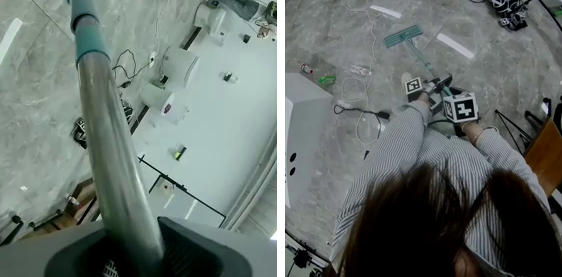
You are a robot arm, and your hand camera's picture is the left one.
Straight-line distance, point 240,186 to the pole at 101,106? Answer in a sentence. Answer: Point 240,186 and the pole at 101,106 sit about 320 centimetres from each other.
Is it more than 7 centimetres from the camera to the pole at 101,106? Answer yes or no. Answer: yes
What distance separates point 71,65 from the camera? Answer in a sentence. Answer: Point 71,65 lies at roughly 79 centimetres from the camera.
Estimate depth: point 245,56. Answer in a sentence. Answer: From the lens, point 245,56 is about 256 centimetres away.
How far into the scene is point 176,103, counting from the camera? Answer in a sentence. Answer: The range from the camera to point 176,103 is 237 centimetres.
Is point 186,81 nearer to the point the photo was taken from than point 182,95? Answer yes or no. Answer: yes
